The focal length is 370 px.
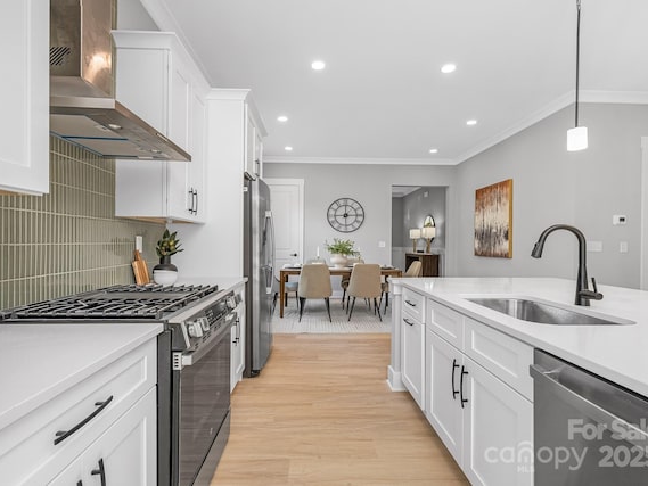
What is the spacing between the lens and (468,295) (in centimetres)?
195

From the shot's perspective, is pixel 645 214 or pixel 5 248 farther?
pixel 645 214

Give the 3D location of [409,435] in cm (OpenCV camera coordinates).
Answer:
(50, 114, 218)

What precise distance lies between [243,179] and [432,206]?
23.1 feet

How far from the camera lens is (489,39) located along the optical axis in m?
2.95

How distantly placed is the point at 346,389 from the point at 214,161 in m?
2.03

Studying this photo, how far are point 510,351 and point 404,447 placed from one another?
3.76 ft

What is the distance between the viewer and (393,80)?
3685mm

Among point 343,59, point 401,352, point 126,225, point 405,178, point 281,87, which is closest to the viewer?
point 126,225

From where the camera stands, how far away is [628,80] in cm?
373

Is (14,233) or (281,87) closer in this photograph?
(14,233)

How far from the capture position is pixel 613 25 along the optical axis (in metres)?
2.77

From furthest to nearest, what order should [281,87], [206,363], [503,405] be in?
[281,87]
[206,363]
[503,405]

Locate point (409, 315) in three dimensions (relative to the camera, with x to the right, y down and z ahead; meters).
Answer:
(0.58, 0.49, 2.51)

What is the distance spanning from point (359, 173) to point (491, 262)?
9.48 ft

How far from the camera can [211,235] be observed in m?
2.84

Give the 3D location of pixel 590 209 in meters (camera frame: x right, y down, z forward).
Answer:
(2.98, -0.37, 4.15)

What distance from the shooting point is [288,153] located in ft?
22.0

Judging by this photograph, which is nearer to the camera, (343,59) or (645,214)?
(343,59)

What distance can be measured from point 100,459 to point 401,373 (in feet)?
7.27

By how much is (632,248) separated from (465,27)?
3.23 metres

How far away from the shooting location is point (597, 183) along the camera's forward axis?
414 cm

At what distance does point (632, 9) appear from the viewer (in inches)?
102
